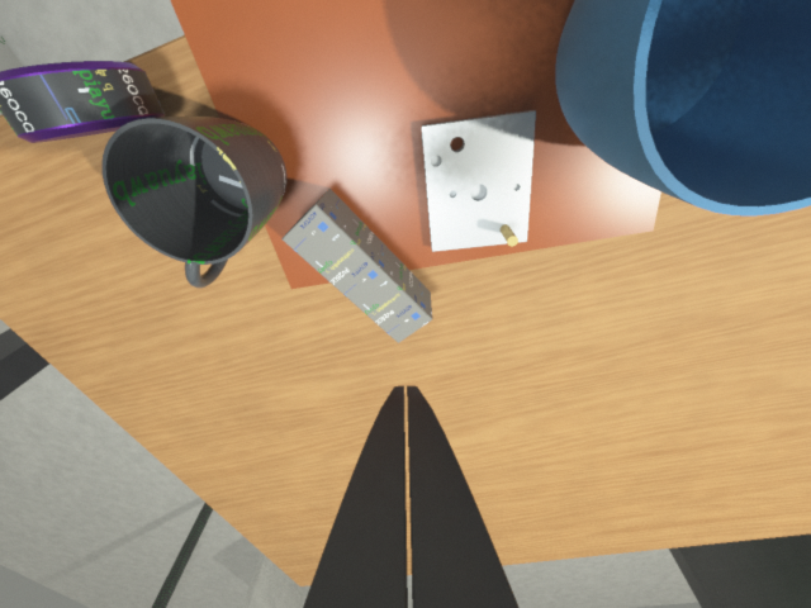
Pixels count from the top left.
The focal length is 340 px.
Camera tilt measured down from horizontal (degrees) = 58°
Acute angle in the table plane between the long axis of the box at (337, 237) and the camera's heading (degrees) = 43°
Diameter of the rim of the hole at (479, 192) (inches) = 0.6 inches
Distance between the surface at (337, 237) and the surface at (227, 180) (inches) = 4.7 inches
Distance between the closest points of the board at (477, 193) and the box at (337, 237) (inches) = 1.3 inches
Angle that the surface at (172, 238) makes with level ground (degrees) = 89°
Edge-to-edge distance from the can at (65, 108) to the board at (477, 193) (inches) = 7.4 inches
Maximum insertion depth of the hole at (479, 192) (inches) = 0.3 inches
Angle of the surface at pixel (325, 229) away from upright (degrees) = 90°
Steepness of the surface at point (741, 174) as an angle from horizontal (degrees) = 88°
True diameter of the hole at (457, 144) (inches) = 0.5 inches
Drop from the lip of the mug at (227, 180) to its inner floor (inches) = 3.7 inches
